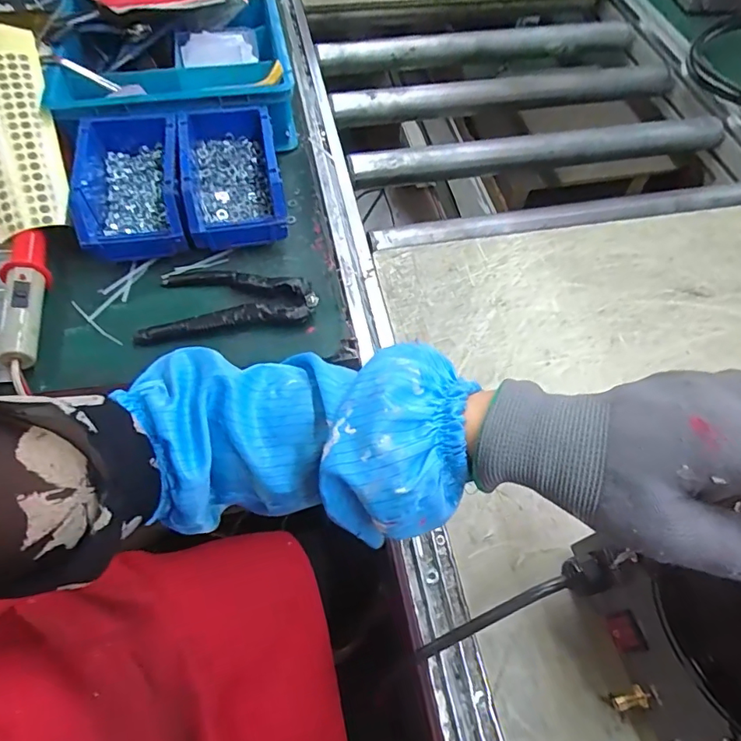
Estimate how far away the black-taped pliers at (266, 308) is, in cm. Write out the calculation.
Edges: (136, 332), (316, 307)
Actual size parallel to the image plane ≈ 18.5 cm
Apparent size = √((316 - 136)² + (332 - 307)²) = 182 px
Focal length ≈ 490 px
Distance = focal length × actual size / apparent size = 490 × 18.5 / 182 = 49.8 cm
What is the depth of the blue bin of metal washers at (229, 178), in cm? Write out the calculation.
Edges: (232, 107), (232, 248)
Actual size parallel to the image plane ≈ 15.8 cm
Apparent size = 248 - 107 = 141 px
Distance = focal length × actual size / apparent size = 490 × 15.8 / 141 = 54.9 cm
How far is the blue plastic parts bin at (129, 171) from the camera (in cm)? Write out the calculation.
Edges: (128, 116), (128, 261)
Actual size parallel to the image plane ≈ 15.8 cm
Apparent size = 261 - 116 = 145 px
Distance = focal length × actual size / apparent size = 490 × 15.8 / 145 = 53.4 cm
